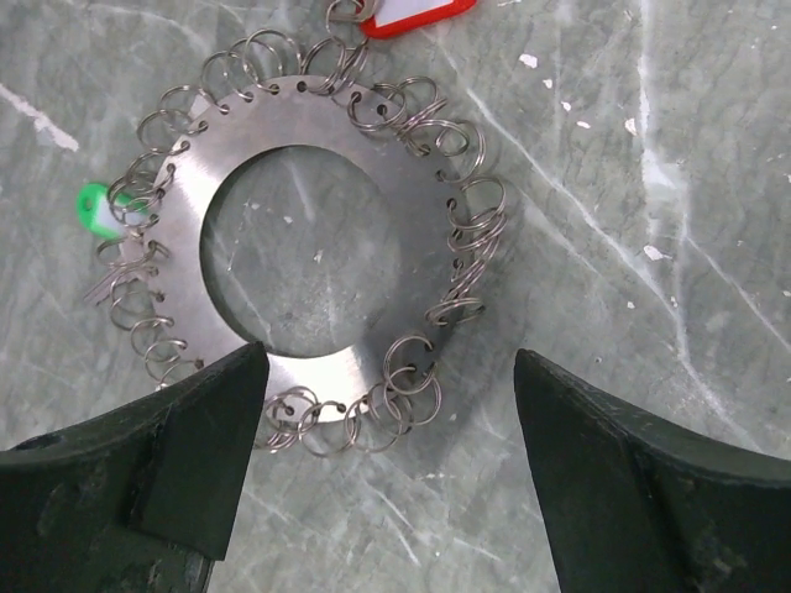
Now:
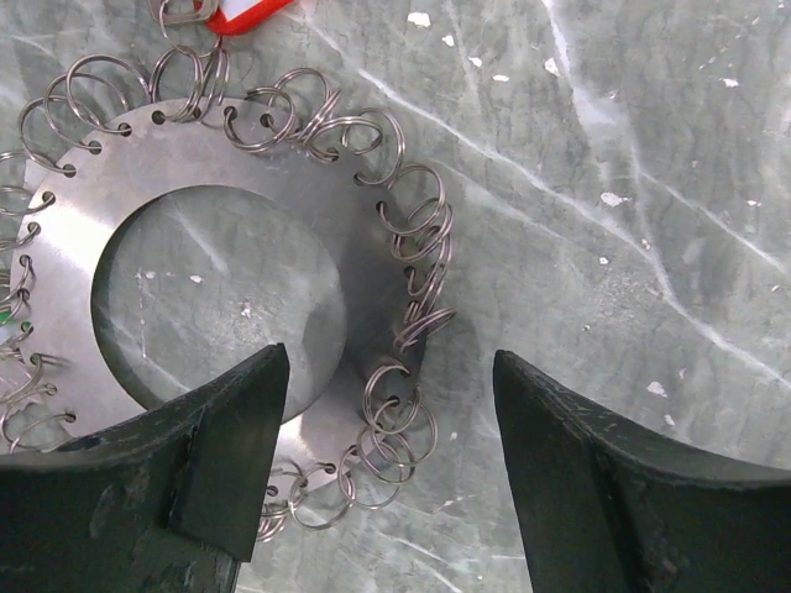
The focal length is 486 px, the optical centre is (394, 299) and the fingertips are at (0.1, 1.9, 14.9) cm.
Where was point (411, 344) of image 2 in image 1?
[440, 324]
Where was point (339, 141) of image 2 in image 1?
[434, 141]
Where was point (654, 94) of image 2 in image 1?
[717, 172]
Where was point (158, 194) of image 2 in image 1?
[282, 145]
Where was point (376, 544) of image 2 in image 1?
[358, 489]
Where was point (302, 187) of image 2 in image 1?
[392, 169]
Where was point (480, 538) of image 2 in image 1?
[448, 517]
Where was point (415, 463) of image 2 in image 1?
[413, 424]
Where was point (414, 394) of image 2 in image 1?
[430, 368]
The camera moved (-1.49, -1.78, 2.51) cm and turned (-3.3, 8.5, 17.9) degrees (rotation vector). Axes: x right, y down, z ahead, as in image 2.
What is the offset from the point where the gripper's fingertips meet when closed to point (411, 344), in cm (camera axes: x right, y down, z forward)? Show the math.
Same point in image 1: (440, 324)
Lens distortion: small
Without the rotation = (440, 324) rotated by (3.3, -8.5, -17.9) degrees = (370, 292)
Disparity in y = 292 - 344 = -52 px
Pixels from centre = 292 - 299 = -7 px
Depth = (focal length * move down - pixels from centre * move ahead) / disparity = (486 * (-1.78) - (-7) * 2.51) / (-52) = (-865.08 - (-17.57)) / (-52) = -847.51 / (-52) = 16.3 cm
Right of the camera = (x - centre x) * depth / focal length = (411 - 394) * 16.3 / 486 = 0.6 cm
Down from the camera = (y - centre y) * depth / focal length = (344 - 299) * 16.3 / 486 = 1.5 cm
Offset = (right, down, depth) - fingertips = (0.6, 1.5, 16.3) - (0.1, 1.9, 14.9) = (0.5, -0.4, 1.4) cm
Would closing now pinch that exact spot? maybe
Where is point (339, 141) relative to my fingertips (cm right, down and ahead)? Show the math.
Same point in image 1: (434, 141)
Lens distortion: small
Without the rotation = (434, 141) rotated by (3.3, -8.5, -17.9) degrees = (307, 115)
Disparity in x = 307 - 339 = -32 px
Pixels from centre = 307 - 394 = -87 px
Depth = (focal length * move right - pixels from centre * move ahead) / disparity = (486 * (-1.49) - (-87) * 2.51) / (-32) = (-724.14 - (-218.37)) / (-32) = -505.77 / (-32) = 15.8 cm
Right of the camera = (x - centre x) * depth / focal length = (339 - 394) * 15.8 / 486 = -1.8 cm
Down from the camera = (y - centre y) * depth / focal length = (141 - 299) * 15.8 / 486 = -5.1 cm
Offset = (right, down, depth) - fingertips = (-1.8, -5.1, 15.8) - (0.1, 1.9, 14.9) = (-1.9, -7.0, 0.9) cm
Would closing now pinch that exact spot? no
